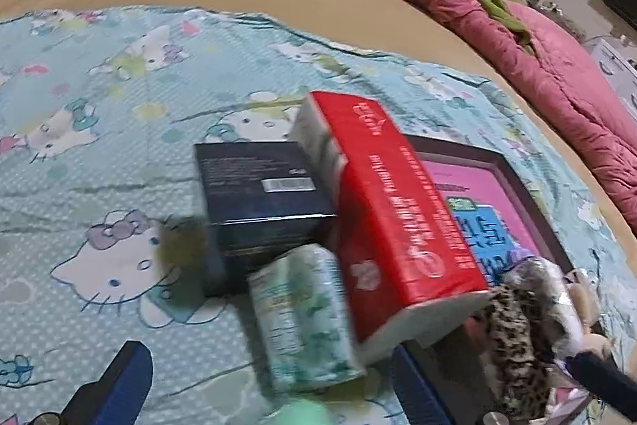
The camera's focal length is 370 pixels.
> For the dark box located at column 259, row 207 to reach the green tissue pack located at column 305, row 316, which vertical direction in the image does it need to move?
down
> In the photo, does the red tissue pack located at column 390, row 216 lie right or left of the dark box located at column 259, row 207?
right
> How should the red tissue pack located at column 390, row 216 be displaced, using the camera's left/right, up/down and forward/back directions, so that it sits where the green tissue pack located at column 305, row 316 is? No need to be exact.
left by 0.05 m / down by 0.05 m / forward by 0.00 m
